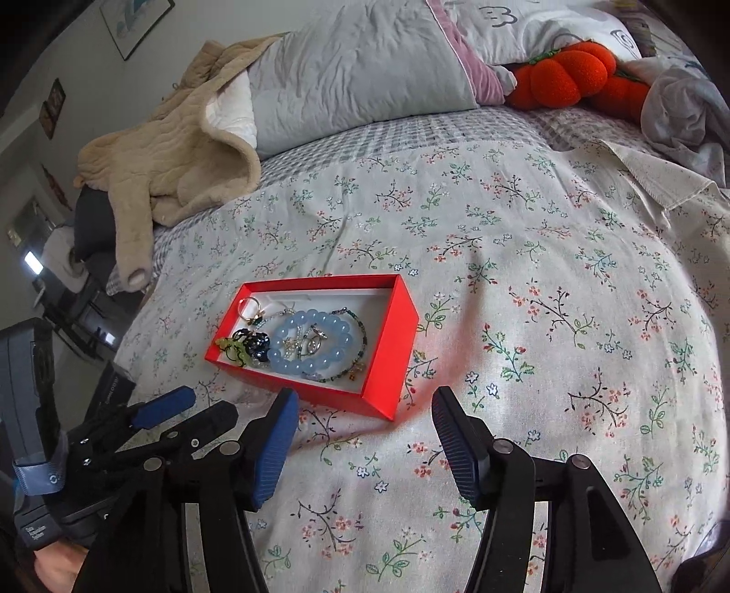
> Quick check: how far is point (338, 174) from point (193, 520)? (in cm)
50.9 cm
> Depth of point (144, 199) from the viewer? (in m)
0.685 m
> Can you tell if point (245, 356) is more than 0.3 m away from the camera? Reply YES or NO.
NO
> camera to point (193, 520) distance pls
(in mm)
186 mm
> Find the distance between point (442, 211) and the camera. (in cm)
33.7 cm
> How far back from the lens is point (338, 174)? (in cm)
41.5 cm
